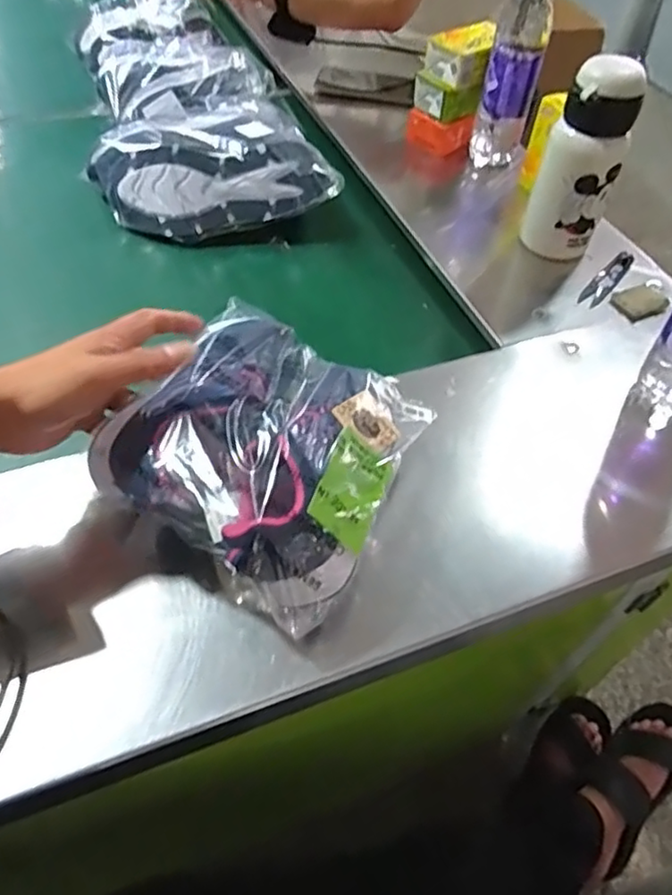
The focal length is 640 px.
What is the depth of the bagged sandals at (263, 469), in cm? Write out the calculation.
Edges: (104, 423), (349, 583)
Actual size ≈ 21.0 cm
Size in pixels = sqrt((349 - 104)^2 + (583 - 423)^2) = 293 px
Distance = focal length * actual size / size in pixels = 640 * 21.0 / 293 = 45.9 cm
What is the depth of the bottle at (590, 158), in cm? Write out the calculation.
Edges: (622, 55), (546, 259)
Actual size ≈ 22.9 cm
Size in pixels = sqrt((622 - 546)^2 + (259 - 55)^2) = 218 px
Distance = focal length * actual size / size in pixels = 640 * 22.9 / 218 = 67.2 cm
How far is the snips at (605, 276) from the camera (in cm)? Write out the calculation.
Edges: (627, 252), (579, 303)
Actual size ≈ 8.0 cm
Size in pixels = sqrt((627 - 579)^2 + (303 - 252)^2) = 70 px
Distance = focal length * actual size / size in pixels = 640 * 8.0 / 70 = 73.1 cm
